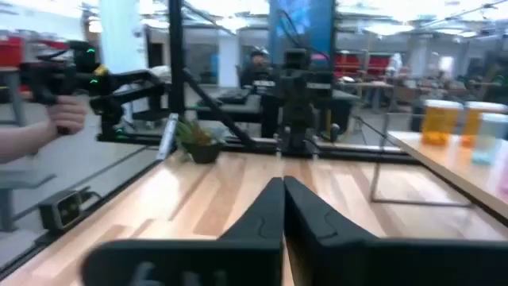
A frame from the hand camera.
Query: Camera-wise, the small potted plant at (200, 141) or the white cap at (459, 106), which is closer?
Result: white cap
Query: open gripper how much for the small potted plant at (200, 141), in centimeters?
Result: 11.5
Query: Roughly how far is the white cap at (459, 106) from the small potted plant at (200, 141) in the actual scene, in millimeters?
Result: 532
